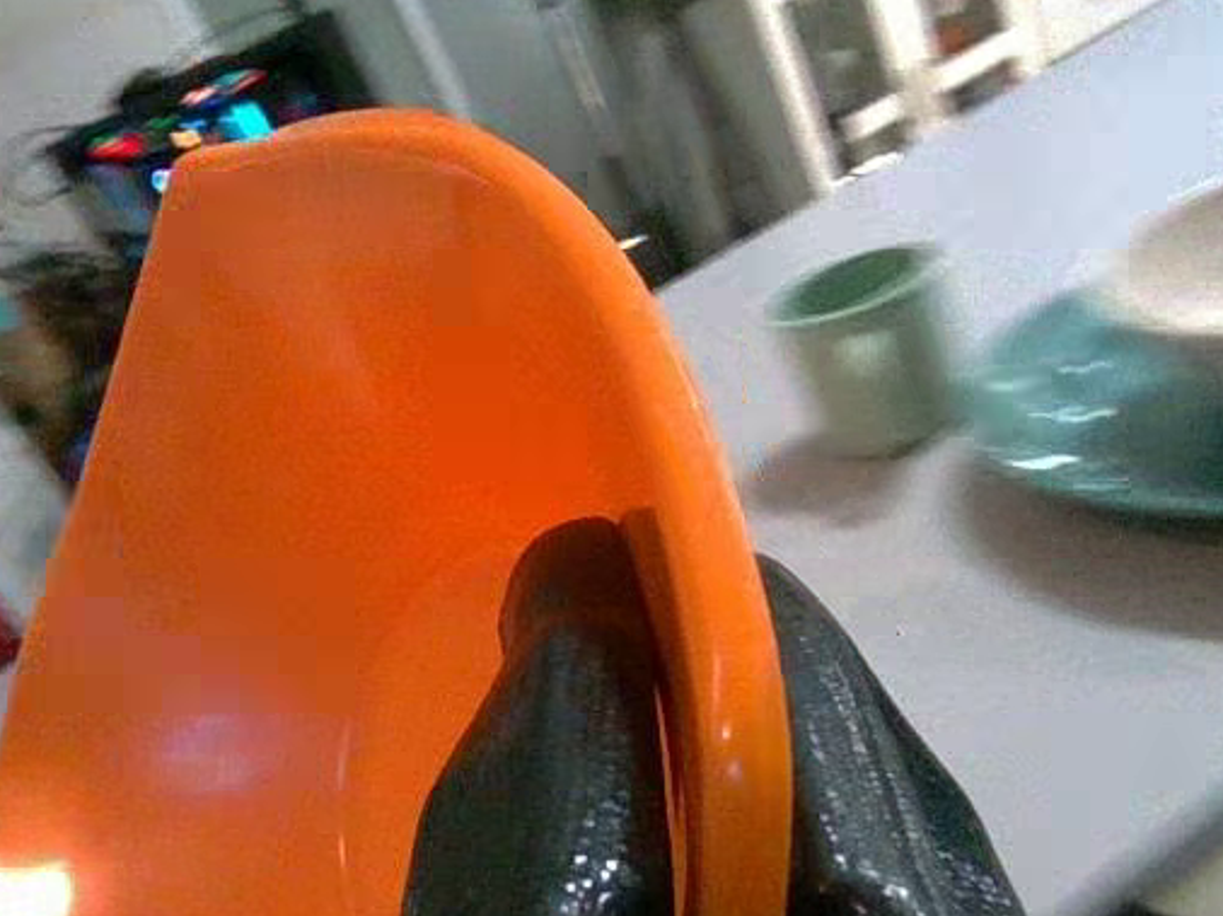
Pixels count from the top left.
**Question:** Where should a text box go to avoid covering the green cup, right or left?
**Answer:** left

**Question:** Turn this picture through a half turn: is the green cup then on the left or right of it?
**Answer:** left

